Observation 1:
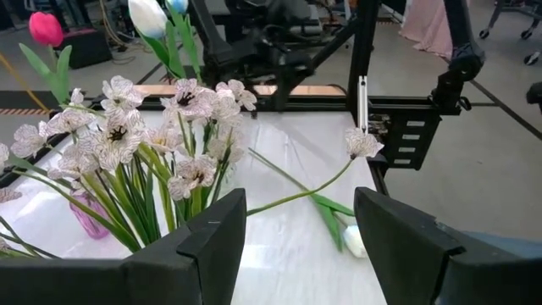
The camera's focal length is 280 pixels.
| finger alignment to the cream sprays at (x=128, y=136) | 96 mm left, 11 mm up |
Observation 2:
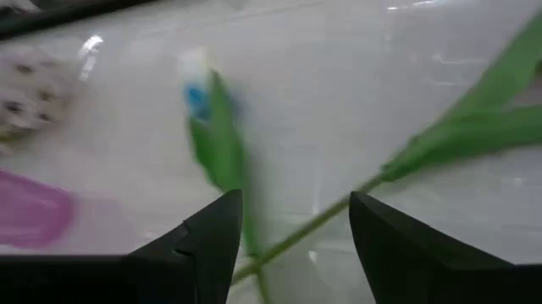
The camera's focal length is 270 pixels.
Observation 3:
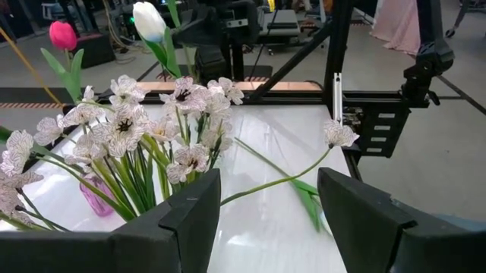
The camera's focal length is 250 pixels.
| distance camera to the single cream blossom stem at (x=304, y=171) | 485 mm |
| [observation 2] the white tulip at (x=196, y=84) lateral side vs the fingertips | Left |
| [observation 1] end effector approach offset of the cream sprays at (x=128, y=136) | 58 mm |
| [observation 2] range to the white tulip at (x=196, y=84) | 168 mm |
